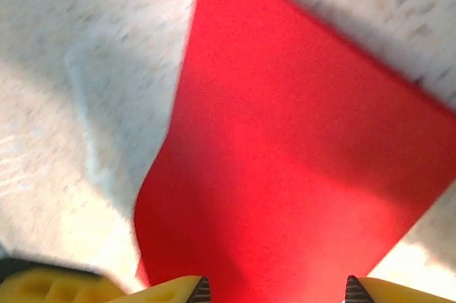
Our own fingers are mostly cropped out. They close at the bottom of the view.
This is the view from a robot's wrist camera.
Measure how far the red paper seen at x=301, y=157 sits above or below the gripper's centerline in the wrist view. I need it in m.
=> up by 0.019m
How much does the wrist need to advance for the fingertips to be even with the red paper seen at x=301, y=157? I need it in m.
=> about 0.035m
how far sideways is the red paper seen at x=301, y=157 from the tool tip
I need it in m.
=> right by 0.007m
